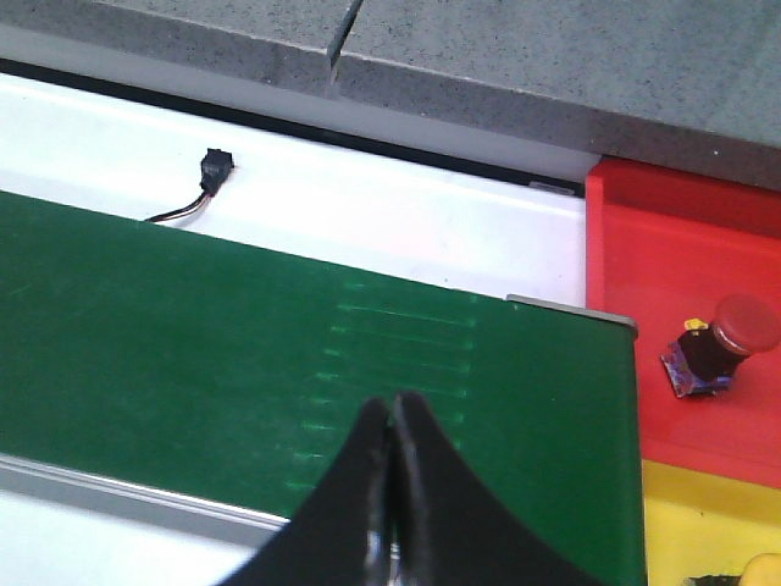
Prompt: What does the small black connector near (217,161) measure across? [mm] Tell me briefly.
Response: About 23 mm across.

Prompt: Find the real distance, not the image one, between the small black connector near (217,161) and the red tray near (679,241). [mm] Answer in a sentence.
Response: It comes to 379 mm.

